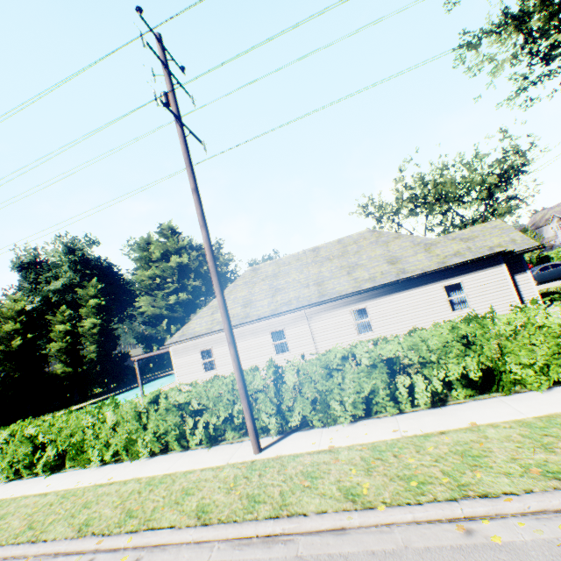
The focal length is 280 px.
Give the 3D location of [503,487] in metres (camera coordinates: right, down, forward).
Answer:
(2.94, 2.73, 3.70)

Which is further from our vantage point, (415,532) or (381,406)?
(381,406)

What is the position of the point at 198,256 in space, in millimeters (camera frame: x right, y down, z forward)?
(-22535, -6628, 77125)

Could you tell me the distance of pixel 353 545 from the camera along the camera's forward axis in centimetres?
358

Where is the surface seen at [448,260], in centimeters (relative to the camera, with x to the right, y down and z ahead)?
(901, -106, 1505)

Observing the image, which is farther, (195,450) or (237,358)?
(195,450)

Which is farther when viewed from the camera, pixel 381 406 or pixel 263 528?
pixel 381 406

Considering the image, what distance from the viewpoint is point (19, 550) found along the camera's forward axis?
17.5 ft

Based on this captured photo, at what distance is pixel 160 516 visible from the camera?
516 centimetres

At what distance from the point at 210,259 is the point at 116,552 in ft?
19.0

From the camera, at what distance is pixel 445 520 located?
141 inches

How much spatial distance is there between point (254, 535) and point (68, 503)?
219 inches

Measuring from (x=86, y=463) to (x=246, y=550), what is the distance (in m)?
7.75

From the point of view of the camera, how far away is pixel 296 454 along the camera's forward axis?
610 centimetres

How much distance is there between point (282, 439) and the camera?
7074 mm

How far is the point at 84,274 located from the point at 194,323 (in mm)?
41687

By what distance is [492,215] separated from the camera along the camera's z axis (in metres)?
36.0

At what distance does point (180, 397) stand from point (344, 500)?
5.72 m

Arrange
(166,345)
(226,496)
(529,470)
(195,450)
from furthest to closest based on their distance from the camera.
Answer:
(166,345)
(195,450)
(226,496)
(529,470)

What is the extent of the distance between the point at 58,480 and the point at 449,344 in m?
11.8

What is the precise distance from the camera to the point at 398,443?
17.9 ft

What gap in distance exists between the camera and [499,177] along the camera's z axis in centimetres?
3039

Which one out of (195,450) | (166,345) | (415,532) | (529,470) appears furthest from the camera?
(166,345)
